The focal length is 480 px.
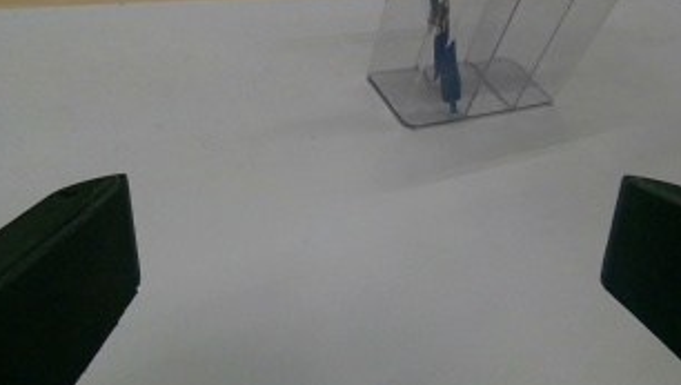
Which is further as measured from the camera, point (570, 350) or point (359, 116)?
point (359, 116)

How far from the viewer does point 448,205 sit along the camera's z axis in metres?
0.258

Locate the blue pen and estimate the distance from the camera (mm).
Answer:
(443, 43), 256 mm

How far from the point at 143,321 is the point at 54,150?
108mm

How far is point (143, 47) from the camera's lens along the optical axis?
305 mm

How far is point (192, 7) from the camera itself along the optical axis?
34.7cm

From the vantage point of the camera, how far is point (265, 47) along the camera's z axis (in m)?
0.328

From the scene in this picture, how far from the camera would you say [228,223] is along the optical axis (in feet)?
0.738

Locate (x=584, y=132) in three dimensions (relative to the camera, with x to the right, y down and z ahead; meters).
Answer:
(0.165, -0.041, 0.326)

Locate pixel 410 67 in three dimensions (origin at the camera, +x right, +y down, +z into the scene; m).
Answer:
(0.040, -0.071, 0.275)

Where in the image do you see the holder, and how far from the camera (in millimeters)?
(490, 32), 262 millimeters

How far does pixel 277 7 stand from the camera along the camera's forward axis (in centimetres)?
36.8

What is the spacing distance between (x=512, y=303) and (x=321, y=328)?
9.1 centimetres

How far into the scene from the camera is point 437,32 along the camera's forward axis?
25.0 cm

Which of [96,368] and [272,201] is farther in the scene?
[272,201]

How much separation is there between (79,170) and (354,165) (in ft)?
0.453

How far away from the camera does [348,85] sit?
31.6 cm

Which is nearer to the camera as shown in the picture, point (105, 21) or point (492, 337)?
point (492, 337)

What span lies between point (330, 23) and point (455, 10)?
0.477 ft
